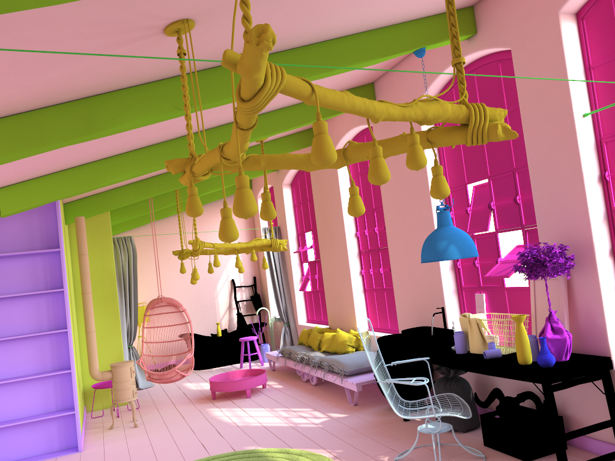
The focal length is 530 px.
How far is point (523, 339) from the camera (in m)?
4.163
